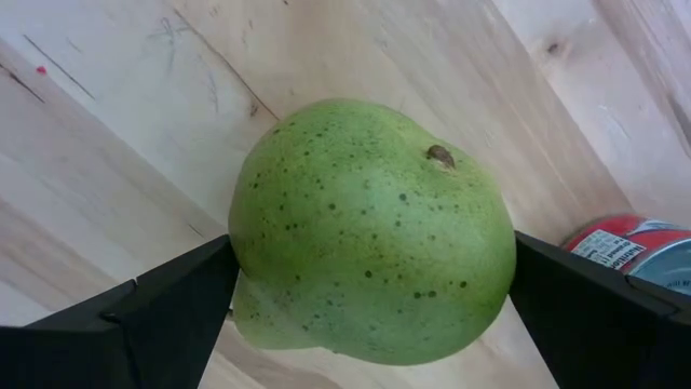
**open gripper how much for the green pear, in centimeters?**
Around 7.6 cm

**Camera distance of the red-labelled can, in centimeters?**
Around 13.3 cm

